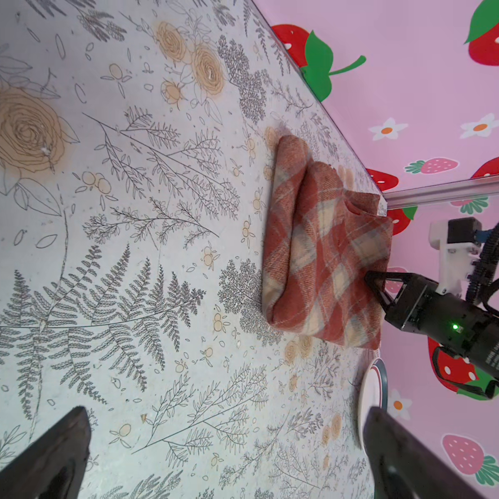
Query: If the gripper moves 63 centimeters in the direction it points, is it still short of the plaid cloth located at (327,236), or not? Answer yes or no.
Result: no
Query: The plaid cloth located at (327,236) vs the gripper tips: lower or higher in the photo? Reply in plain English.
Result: The plaid cloth located at (327,236) is higher in the photo.
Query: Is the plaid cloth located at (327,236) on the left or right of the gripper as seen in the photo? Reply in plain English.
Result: The plaid cloth located at (327,236) lies to the gripper's right.
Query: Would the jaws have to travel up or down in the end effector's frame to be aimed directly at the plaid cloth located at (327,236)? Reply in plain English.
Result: For pointing at the plaid cloth located at (327,236), the required vertical shift in the gripper's frame is down.
